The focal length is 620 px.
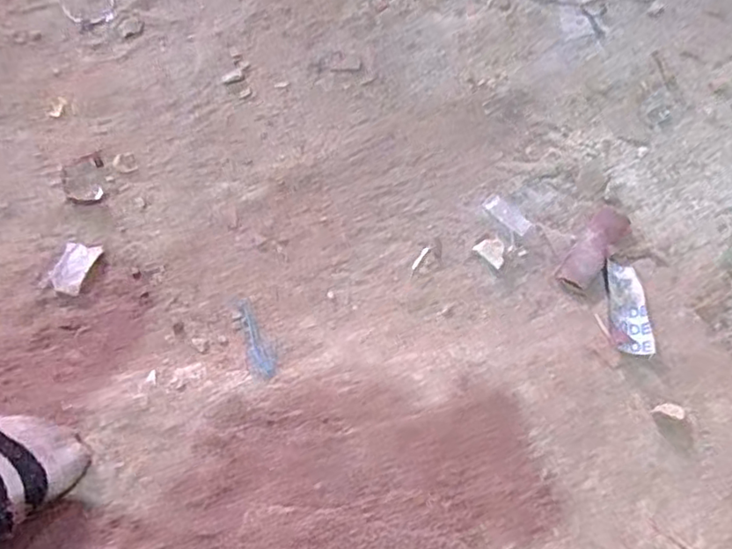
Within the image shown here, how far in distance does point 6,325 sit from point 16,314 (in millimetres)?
13

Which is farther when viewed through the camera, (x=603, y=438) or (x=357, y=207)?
(x=357, y=207)

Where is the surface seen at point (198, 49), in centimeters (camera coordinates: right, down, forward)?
(-18.3, -24.5, 68.1)

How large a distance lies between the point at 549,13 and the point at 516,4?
0.039 meters

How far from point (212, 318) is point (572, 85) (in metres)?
0.452

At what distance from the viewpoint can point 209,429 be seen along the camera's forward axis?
0.525 meters

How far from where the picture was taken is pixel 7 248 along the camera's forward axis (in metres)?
0.586

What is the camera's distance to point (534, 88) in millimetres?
675

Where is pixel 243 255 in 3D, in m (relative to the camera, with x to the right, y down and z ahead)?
(-0.119, -0.018, 0.603)

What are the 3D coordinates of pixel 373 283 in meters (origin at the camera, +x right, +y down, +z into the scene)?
(0.007, 0.009, 0.594)

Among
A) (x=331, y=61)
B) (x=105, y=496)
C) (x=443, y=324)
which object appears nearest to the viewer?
(x=105, y=496)

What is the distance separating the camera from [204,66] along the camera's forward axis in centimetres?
67.2

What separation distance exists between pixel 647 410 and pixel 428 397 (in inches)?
7.51

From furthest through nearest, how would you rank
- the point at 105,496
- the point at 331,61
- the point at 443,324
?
the point at 331,61
the point at 443,324
the point at 105,496

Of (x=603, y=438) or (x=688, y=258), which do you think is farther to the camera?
(x=688, y=258)

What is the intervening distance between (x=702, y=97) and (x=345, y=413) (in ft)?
1.700

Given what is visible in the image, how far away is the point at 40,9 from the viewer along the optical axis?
68.0cm

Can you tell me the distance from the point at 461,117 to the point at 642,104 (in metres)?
0.199

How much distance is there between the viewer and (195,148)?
2.101 feet

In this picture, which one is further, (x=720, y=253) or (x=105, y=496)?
(x=720, y=253)

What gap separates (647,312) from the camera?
22.81 inches

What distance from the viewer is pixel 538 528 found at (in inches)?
19.87

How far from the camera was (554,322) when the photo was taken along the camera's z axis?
0.578 metres
